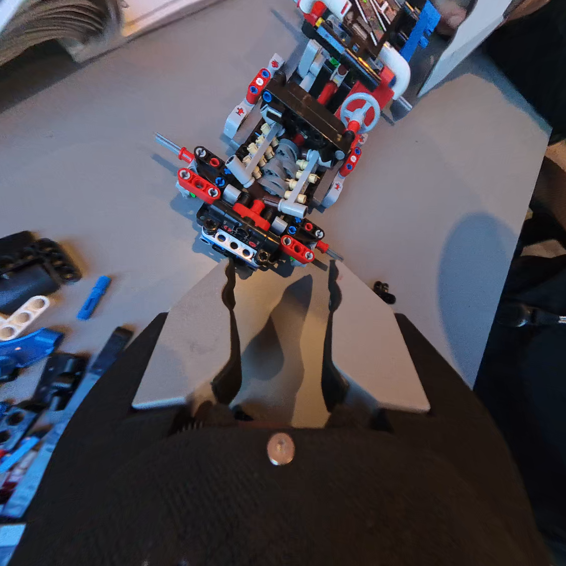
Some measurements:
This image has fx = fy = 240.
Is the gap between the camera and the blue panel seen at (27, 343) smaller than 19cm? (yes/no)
yes

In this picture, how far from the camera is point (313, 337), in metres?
Looks like 0.169m.

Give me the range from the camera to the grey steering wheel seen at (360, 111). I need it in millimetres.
The depth is 148mm.

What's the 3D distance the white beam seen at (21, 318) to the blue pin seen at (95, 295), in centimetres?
Best guess: 3.0cm.

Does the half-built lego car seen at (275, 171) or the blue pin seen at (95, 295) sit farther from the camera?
My answer is the half-built lego car.

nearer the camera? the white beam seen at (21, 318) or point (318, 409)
The white beam seen at (21, 318) is nearer.

